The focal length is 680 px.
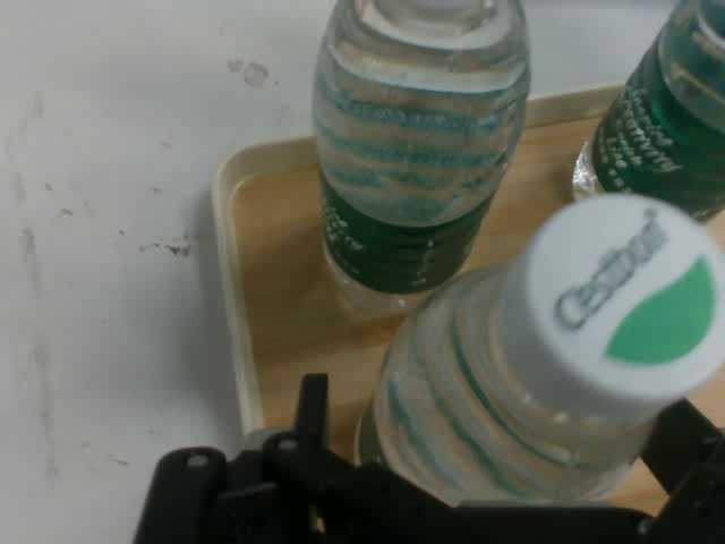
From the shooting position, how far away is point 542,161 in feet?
1.042

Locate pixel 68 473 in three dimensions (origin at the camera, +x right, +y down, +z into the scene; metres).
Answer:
(-0.115, 0.079, 0.271)

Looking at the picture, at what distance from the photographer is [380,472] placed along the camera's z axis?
0.112 metres

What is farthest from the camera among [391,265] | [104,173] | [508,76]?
[104,173]

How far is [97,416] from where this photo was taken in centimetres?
27.9

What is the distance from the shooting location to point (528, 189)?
0.313 metres

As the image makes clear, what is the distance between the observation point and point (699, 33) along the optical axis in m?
0.199

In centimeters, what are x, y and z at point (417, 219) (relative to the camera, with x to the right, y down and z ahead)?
(1.6, -1.6, 20.7)

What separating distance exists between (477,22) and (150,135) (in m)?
0.213

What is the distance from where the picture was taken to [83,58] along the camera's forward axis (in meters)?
0.335

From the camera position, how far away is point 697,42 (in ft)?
0.659

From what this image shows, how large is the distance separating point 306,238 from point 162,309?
2.70 inches

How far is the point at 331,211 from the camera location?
0.740 ft

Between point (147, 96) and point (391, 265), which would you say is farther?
point (147, 96)

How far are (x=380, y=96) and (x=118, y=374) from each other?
17.9 cm

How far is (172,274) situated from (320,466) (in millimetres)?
193

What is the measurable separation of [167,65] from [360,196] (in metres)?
0.181

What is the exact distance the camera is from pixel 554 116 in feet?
1.057

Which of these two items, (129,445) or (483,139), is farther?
(129,445)

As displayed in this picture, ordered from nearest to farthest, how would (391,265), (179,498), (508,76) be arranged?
1. (179,498)
2. (508,76)
3. (391,265)

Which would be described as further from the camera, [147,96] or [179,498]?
[147,96]

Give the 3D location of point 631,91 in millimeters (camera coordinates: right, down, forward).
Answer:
(95, -64, 244)

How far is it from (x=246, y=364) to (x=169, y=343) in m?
0.035
